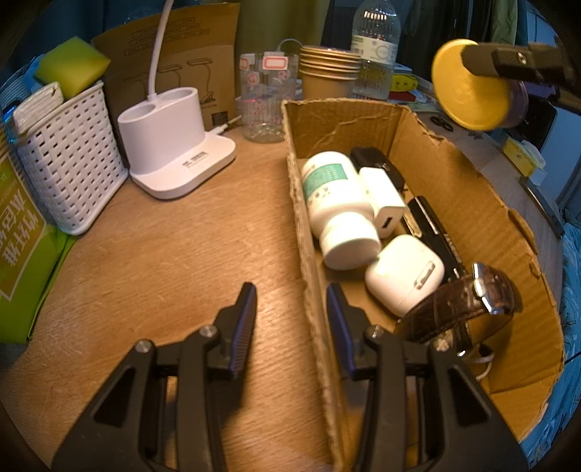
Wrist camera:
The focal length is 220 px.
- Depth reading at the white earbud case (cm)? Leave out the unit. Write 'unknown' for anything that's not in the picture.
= 11.3
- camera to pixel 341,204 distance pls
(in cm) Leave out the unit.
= 12.0
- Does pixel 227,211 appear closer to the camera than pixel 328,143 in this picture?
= yes
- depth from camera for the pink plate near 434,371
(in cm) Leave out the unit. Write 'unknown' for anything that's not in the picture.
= unknown
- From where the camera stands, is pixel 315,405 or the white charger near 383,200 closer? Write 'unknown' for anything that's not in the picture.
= pixel 315,405
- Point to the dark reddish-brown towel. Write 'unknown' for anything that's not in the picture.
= unknown
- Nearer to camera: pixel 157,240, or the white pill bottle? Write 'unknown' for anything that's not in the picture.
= white pill bottle
